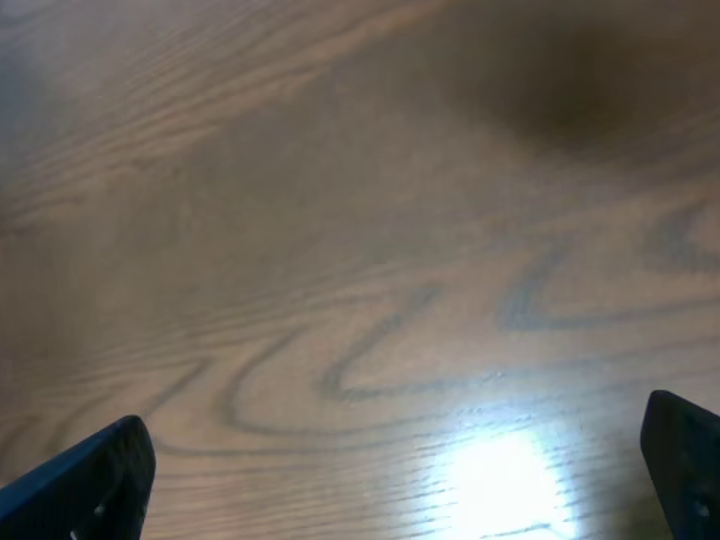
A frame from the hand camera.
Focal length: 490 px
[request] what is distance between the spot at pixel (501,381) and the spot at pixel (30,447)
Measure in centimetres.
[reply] About 45.5 cm.
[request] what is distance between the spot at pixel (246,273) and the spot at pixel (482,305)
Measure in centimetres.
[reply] About 18.3 cm.
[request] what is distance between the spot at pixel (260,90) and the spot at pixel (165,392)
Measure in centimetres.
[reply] About 25.8 cm.
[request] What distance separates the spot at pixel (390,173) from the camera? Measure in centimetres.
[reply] It's about 33.7 cm away.
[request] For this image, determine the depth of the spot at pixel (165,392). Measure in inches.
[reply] That's 16.2 in.
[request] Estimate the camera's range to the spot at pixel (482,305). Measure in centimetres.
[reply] Depth: 30.7 cm.
